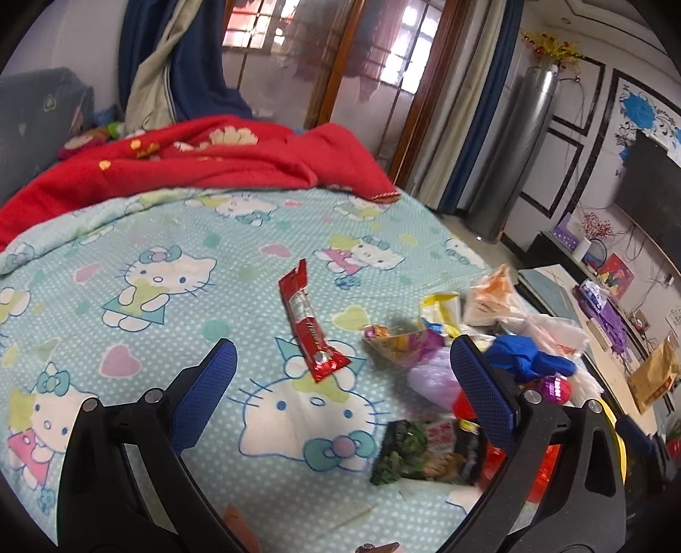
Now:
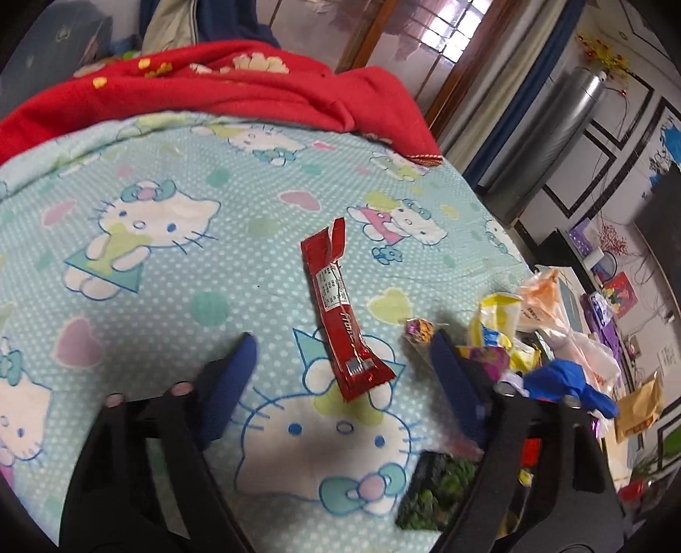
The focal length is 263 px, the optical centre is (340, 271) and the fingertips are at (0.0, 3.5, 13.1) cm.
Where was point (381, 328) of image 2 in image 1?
[344, 335]
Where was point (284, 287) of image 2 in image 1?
[267, 312]
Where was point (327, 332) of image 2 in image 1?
[300, 338]
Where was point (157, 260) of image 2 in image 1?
[175, 302]
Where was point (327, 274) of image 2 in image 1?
[295, 298]
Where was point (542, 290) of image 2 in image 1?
[495, 286]
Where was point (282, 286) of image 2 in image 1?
[265, 311]
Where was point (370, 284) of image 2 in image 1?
[334, 305]
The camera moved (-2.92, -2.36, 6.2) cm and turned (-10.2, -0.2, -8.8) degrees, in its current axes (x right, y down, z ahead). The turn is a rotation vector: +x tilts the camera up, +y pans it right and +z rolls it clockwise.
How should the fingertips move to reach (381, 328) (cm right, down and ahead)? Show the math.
Match in image 1: (344, 335)
Lens distortion: small
Corrected for the turn = (344, 335) rotated by (10.2, 0.2, 8.8) degrees = (339, 287)
Parallax in x = 339 - 381 = -42 px
Pixels from centre = 339 - 340 = -1 px
Depth = (focal length * move right - pixels from centre * move ahead) / parallax = (263 * (-2.92) - (-1) * 6.2) / (-42) = (-767.96 - (-6.2)) / (-42) = -761.76 / (-42) = 18.1 cm
Right of the camera ~ 3.0 cm
Down from the camera ~ 4.1 cm
Offset = (right, down, depth) - fingertips = (3.0, 4.1, 18.1) - (0.0, 3.5, 13.1) = (3.0, 0.6, 5.0) cm
Between the fingers? no
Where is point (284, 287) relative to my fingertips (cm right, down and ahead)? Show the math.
Match in image 1: (267, 312)
Lens distortion: small
Corrected for the turn = (267, 312) rotated by (10.2, 0.2, 8.8) degrees = (267, 254)
Parallax in y = 254 - 287 = -33 px
Pixels from centre = 254 - 271 = -17 px
Depth = (focal length * move down - pixels from centre * move ahead) / parallax = (263 * (-2.36) - (-17) * 6.2) / (-33) = (-620.68 - (-105.4)) / (-33) = -515.28 / (-33) = 15.6 cm
Right of the camera = (x - centre x) * depth / focal length = (284 - 340) * 15.6 / 263 = -3.3 cm
Down from the camera = (y - centre y) * depth / focal length = (287 - 271) * 15.6 / 263 = 0.9 cm
Offset = (right, down, depth) - fingertips = (-3.3, 0.9, 15.6) - (0.0, 3.5, 13.1) = (-3.3, -2.6, 2.5) cm
Between the fingers? no
